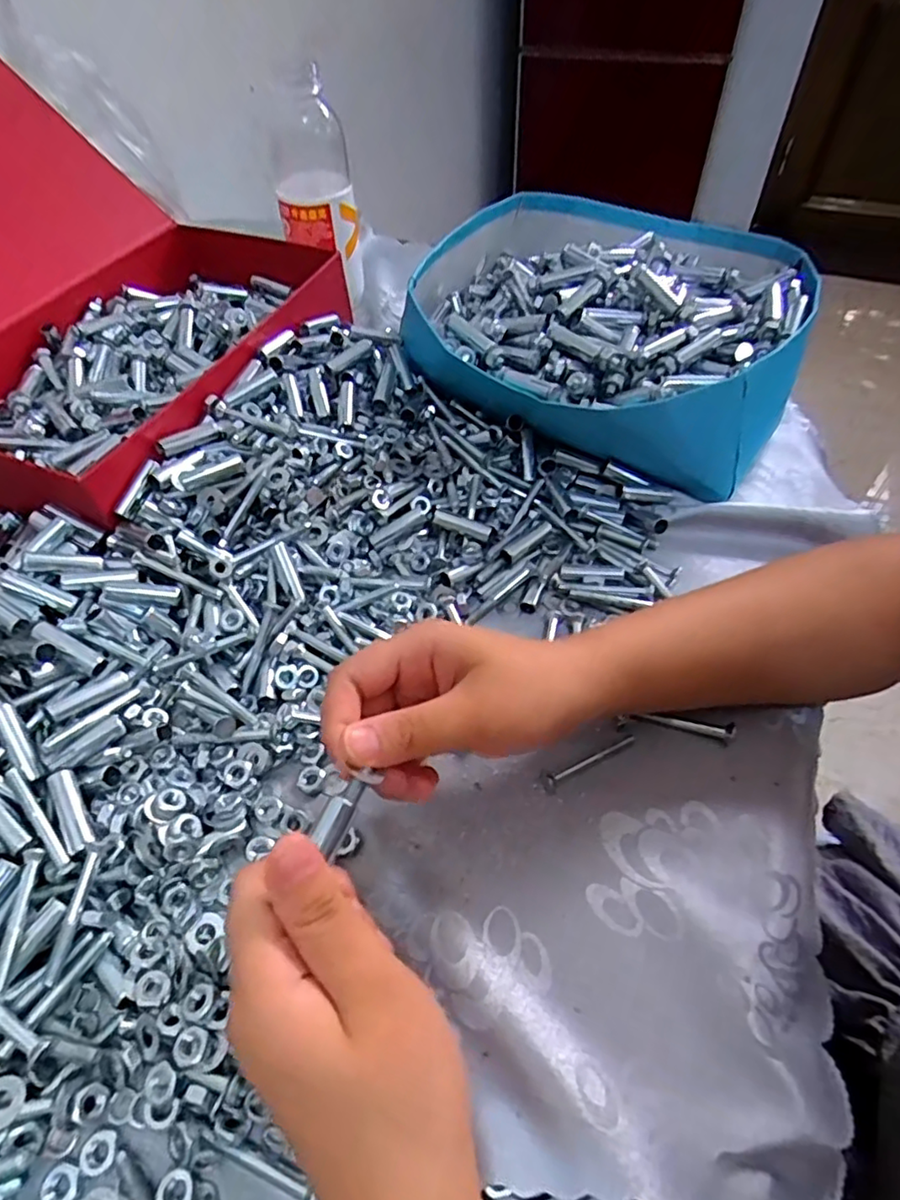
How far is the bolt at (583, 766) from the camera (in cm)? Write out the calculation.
Edge pixels: (543, 787), (634, 735)
Physical span ≈ 5.4 cm
Span in the image = √((634 − 543)² + (787 − 735)²) = 105 px
Focal length ≈ 610 px
Depth = focal length × physical span / span in the image = 610 × 5.4 / 105 = 31.4 cm
